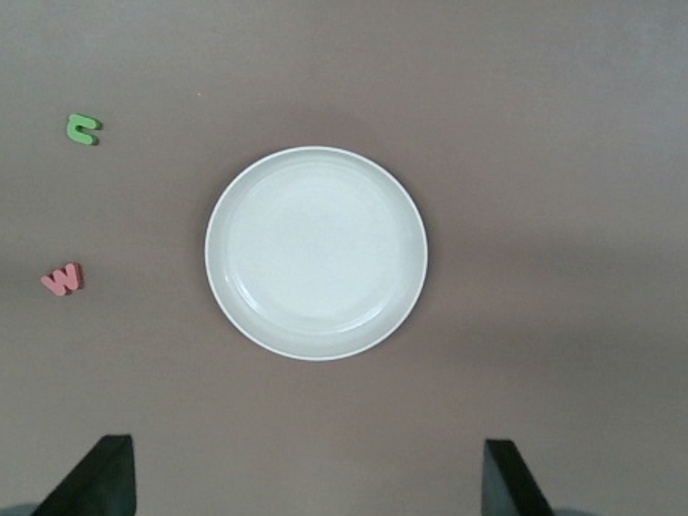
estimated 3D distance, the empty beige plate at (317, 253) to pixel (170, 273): 14.1 centimeters
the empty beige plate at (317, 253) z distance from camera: 54.7 centimeters
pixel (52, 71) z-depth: 51.5 centimeters
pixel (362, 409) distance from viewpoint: 59.4 centimeters
